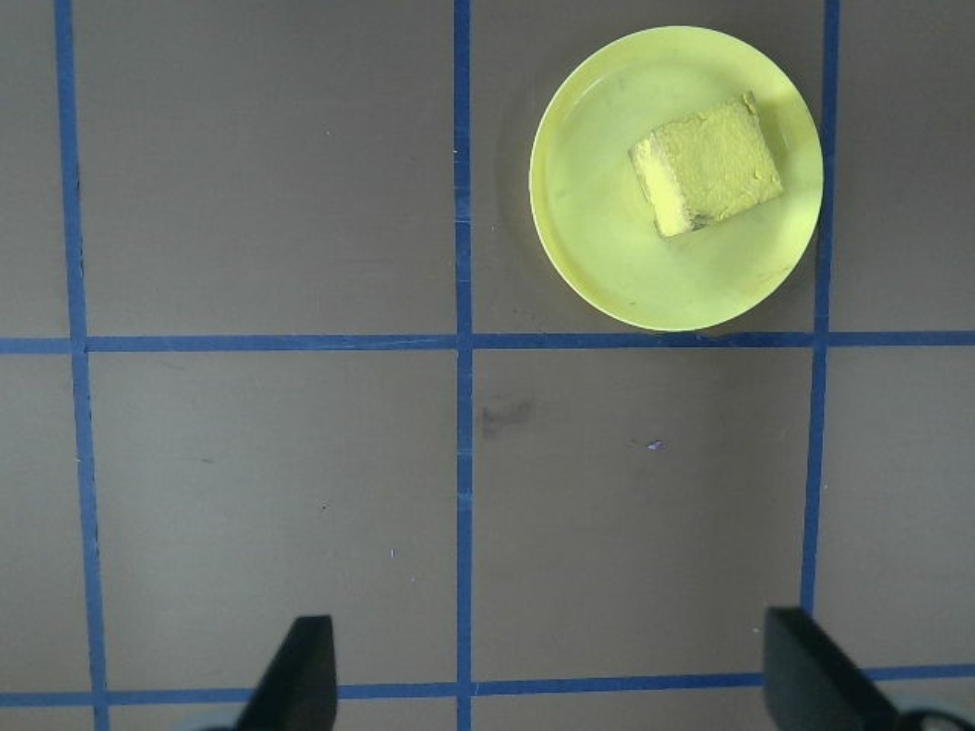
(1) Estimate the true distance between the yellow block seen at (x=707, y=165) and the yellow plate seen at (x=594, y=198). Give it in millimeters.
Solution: It comes to 80 mm.
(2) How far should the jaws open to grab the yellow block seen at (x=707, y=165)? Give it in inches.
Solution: Close to 3.0 in.
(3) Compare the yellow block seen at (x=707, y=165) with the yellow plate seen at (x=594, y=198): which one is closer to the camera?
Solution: Looks like the yellow block.
